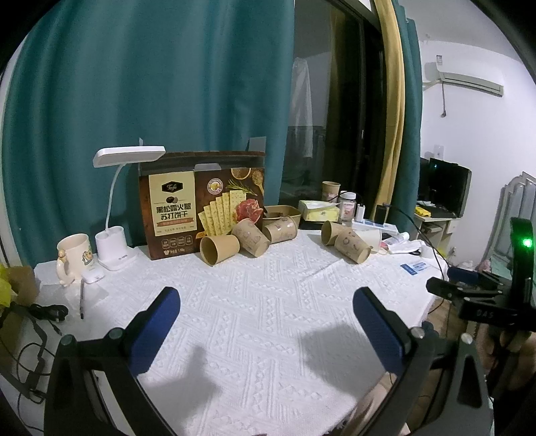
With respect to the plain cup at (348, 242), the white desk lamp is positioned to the left in the frame.
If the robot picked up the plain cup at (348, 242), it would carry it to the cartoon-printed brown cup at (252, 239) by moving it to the left in the frame.
